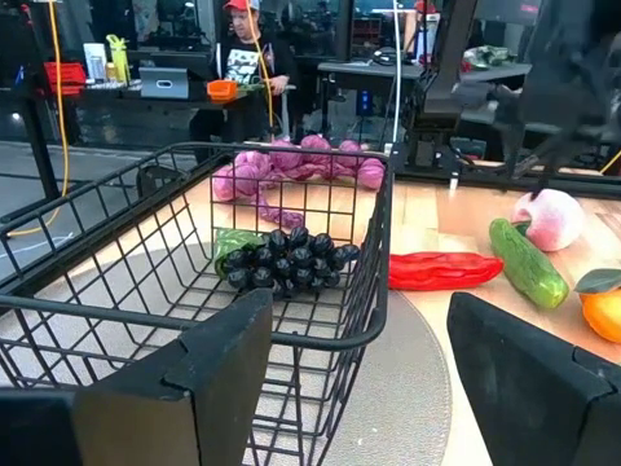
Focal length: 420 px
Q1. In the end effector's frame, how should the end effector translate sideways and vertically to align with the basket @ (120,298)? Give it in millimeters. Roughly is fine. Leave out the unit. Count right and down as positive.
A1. -203, +135

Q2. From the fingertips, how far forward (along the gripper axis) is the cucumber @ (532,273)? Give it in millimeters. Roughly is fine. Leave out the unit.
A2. 290

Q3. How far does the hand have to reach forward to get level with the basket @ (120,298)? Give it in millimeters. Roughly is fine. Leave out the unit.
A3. 253

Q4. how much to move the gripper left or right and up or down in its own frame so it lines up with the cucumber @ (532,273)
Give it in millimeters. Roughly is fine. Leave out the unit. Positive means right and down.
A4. +201, +127

